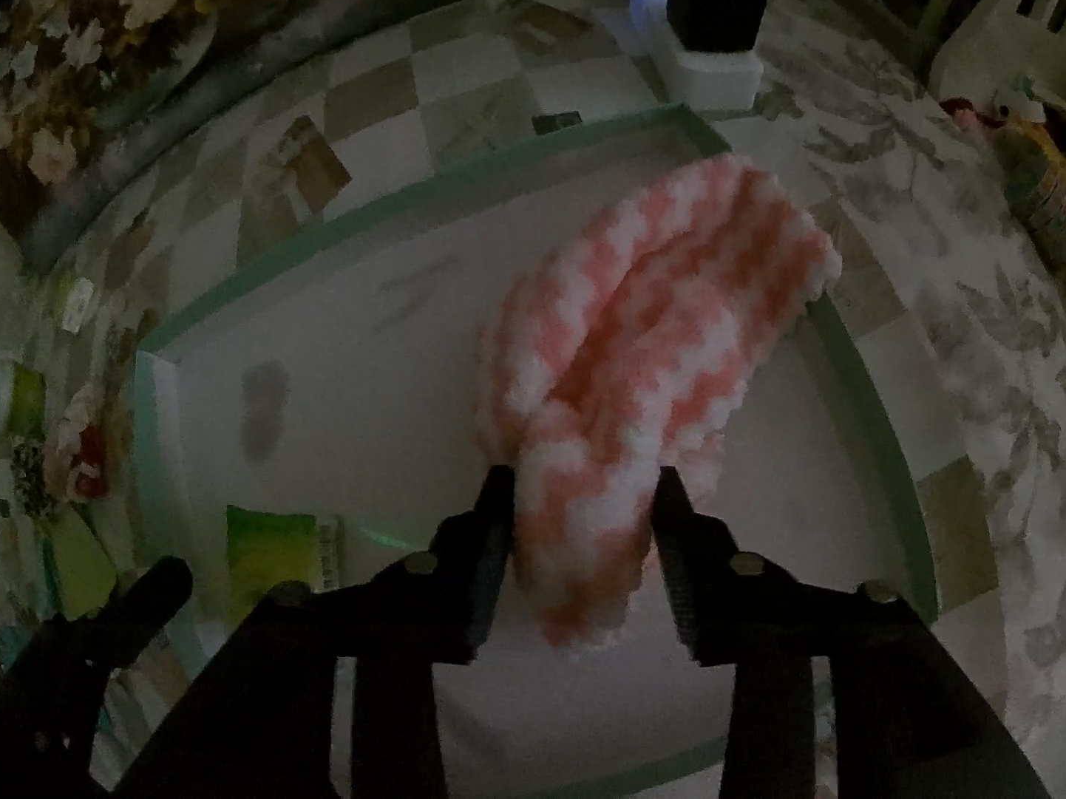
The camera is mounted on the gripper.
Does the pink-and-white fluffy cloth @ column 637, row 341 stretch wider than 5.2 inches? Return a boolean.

False

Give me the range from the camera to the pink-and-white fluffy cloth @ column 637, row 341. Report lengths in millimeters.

~137 millimeters

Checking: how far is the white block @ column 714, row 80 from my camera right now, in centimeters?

~18.8 centimeters

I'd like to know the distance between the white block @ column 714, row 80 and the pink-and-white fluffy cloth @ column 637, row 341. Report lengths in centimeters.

~15.0 centimeters

